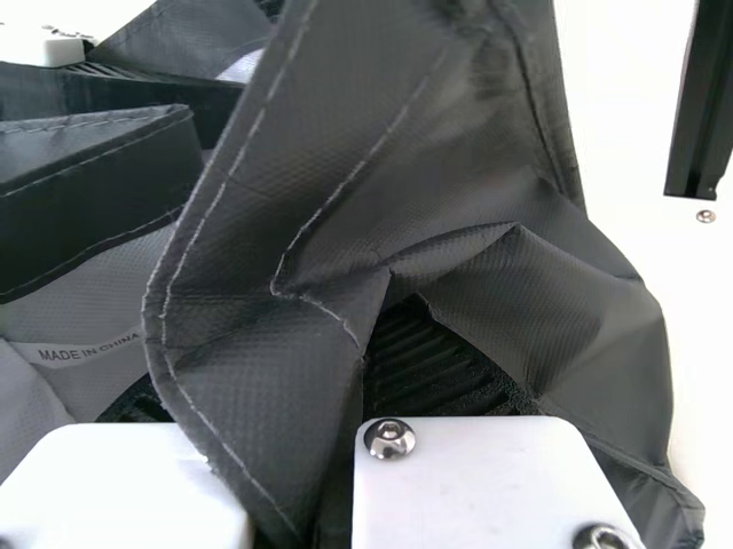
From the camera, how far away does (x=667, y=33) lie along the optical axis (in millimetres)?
503

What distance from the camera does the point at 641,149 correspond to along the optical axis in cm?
44.7

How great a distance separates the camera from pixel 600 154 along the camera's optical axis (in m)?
0.47

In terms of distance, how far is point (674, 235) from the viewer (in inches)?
15.66

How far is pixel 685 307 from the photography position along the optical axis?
0.36 m

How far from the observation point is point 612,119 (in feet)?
1.56

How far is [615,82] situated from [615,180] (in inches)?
4.97

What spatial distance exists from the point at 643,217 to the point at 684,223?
33 mm

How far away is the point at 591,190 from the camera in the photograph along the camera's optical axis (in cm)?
45.3

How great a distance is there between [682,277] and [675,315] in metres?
0.04

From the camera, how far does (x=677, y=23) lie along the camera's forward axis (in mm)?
509

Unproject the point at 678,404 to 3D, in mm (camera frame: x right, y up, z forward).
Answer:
(234, -98, 334)

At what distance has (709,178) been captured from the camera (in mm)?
383

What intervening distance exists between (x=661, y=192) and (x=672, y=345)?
0.15m

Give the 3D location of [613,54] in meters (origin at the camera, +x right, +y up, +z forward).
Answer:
(0.283, 0.253, 0.512)

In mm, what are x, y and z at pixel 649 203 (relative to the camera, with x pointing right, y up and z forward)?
(267, 67, 421)
